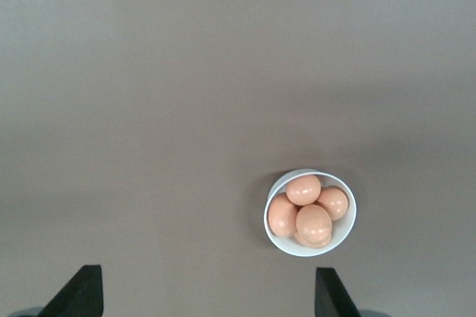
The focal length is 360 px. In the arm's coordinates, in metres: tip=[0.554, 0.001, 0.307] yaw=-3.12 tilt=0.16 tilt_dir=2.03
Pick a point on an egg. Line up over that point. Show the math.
Egg: at (303, 188)
Going straight down, the gripper lands at: (208, 128)
Offset right in the picture ≈ 0.114 m
Offset up in the picture ≈ -0.067 m
Picture right, in the arm's axes = (cos(yaw), sin(yaw)) = (cos(-3.12), sin(-3.12)) = (-1.000, -0.022)
Picture up, in the arm's axes = (-sin(yaw), cos(yaw)) = (0.022, -1.000)
Move = offset right × picture right + offset up × picture up = 0.114 × (-1.000, -0.022) + (-0.067) × (0.022, -1.000) = (-0.115, 0.064) m
New position = tip + move = (0.554, 0.001) + (-0.115, 0.064) = (0.439, 0.065) m
Distance to move = √((-0.115)² + 0.064²) = 0.132 m
Lined up before the move (within 0.02 m)? 0.132 ≥ 0.02, so no
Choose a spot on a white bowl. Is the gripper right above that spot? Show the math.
White bowl: at (288, 245)
Going straight down, the gripper lands at: (208, 128)
Offset right in the picture ≈ 0.099 m
Offset up in the picture ≈ -0.148 m
Picture right, in the arm's axes = (cos(yaw), sin(yaw)) = (cos(-3.12), sin(-3.12)) = (-1.000, -0.022)
Picture up, in the arm's axes = (-sin(yaw), cos(yaw)) = (0.022, -1.000)
Move = offset right × picture right + offset up × picture up = 0.099 × (-1.000, -0.022) + (-0.148) × (0.022, -1.000) = (-0.102, 0.146) m
New position = tip + move = (0.554, 0.001) + (-0.102, 0.146) = (0.452, 0.147) m
Distance to move = √((-0.102)² + 0.146²) = 0.178 m
Lined up (within 0.02 m)? 0.178 ≥ 0.02, so no
